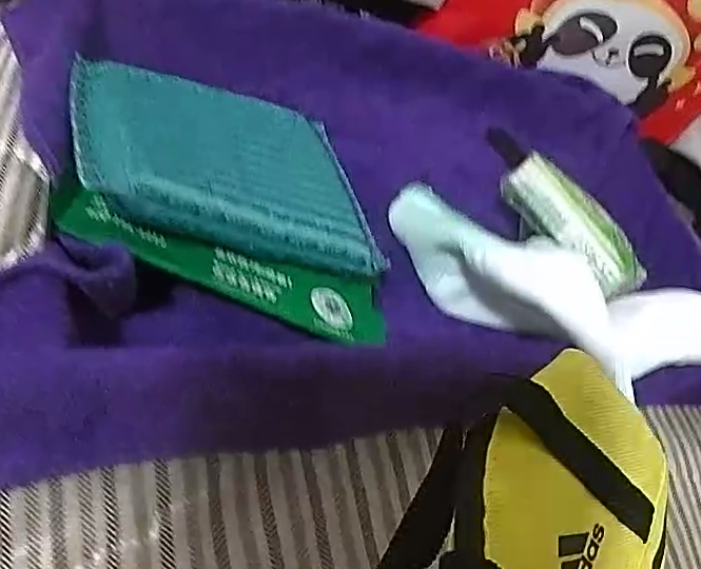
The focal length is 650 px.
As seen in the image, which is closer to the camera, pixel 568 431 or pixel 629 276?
pixel 568 431

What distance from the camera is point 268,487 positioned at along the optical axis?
0.19m

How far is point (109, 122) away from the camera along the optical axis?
0.672 feet

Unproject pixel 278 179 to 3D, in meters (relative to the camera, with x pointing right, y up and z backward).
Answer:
(-0.026, 0.038, -0.228)

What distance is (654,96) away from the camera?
42.2 centimetres

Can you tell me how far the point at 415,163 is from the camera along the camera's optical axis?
31.7cm

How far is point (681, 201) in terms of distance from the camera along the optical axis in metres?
0.47

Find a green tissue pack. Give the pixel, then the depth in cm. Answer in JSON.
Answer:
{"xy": [568, 217], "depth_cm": 27.6}

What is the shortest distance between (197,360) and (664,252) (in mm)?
293

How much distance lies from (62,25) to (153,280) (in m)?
0.12

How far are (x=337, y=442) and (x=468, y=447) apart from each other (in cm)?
8.0

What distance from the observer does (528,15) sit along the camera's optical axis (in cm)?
36.1

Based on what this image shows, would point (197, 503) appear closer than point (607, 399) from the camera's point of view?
No

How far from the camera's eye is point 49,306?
0.15 meters

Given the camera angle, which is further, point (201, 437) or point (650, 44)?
point (650, 44)

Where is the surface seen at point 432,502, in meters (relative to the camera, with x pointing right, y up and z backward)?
(0.017, -0.046, -0.131)

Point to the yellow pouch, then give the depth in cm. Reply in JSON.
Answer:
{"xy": [568, 528], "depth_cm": 12.8}

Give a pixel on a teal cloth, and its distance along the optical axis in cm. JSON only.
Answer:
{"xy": [214, 169], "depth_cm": 20.9}

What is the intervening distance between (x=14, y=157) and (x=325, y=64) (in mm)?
158

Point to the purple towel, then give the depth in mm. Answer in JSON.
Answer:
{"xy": [294, 379], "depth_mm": 174}

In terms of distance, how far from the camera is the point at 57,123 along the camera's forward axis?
0.646 ft
